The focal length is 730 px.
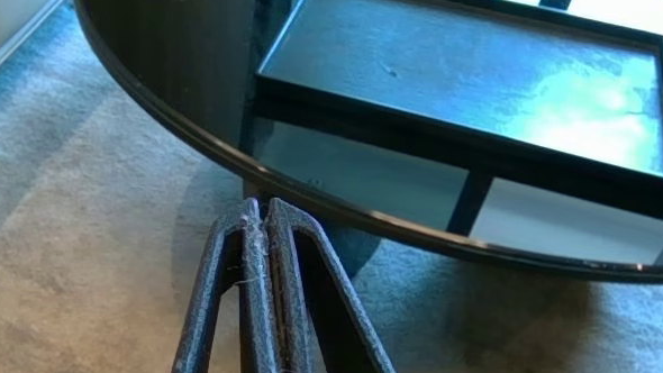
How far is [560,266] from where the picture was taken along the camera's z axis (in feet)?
1.848

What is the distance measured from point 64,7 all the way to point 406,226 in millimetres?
1278

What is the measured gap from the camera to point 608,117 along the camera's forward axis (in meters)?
0.712

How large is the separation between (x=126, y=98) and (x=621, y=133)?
918 mm

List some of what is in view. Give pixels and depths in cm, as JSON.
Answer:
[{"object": "tray", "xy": [470, 75], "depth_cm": 73.4}]

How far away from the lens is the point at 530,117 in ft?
2.284

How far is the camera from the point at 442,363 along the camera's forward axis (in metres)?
1.030

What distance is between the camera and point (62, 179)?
3.910 feet

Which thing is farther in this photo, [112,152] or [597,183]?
[112,152]

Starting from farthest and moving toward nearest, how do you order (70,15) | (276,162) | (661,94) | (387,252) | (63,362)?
(70,15) > (387,252) > (63,362) > (661,94) > (276,162)

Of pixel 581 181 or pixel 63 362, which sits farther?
pixel 63 362

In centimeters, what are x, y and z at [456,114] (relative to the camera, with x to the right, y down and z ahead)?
(10.6, -6.1, 68.5)

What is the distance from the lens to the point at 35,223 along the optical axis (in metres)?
1.107

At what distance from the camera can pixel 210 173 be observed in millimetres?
1240

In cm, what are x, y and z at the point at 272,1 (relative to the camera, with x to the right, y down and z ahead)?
(-6.6, -19.3, 80.4)

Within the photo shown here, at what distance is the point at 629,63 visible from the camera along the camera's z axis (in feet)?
2.585

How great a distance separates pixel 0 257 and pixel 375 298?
56.6 centimetres

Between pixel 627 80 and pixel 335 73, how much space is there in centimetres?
28.0
